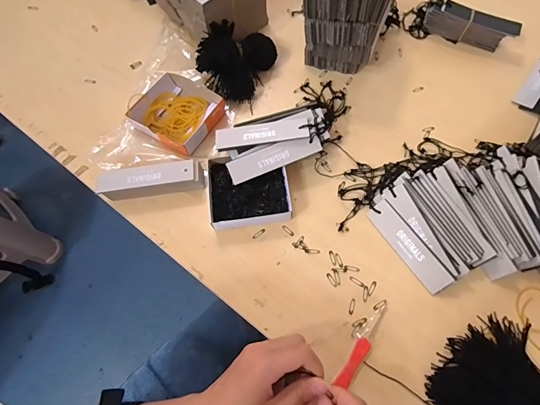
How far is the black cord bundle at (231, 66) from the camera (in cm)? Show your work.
Edge pixels: (262, 33), (225, 100)
Actual span ≈ 12.2 cm
Span in the image = √((262 − 225)² + (100 − 33)²) = 77 px
Focal length ≈ 330 px
Depth = focal length × actual span / span in the image = 330 × 12.2 / 77 = 52.3 cm
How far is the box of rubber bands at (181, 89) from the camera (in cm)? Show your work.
Edge pixels: (146, 91), (209, 133)
Actual span ≈ 11.4 cm
Span in the image = √((209 − 146)² + (133 − 91)²) = 76 px
Depth = focal length × actual span / span in the image = 330 × 11.4 / 76 = 49.5 cm
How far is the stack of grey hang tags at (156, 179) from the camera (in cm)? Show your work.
Edge pixels: (96, 187), (203, 173)
Actual span ≈ 14.7 cm
Span in the image = √((203 − 96)² + (187 − 173)²) = 108 px
Depth = focal length × actual span / span in the image = 330 × 14.7 / 108 = 44.9 cm
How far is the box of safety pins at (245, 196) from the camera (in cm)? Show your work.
Edge pixels: (208, 193), (289, 193)
Actual span ≈ 10.9 cm
Span in the image = 289 − 208 = 81 px
Depth = focal length × actual span / span in the image = 330 × 10.9 / 81 = 44.4 cm
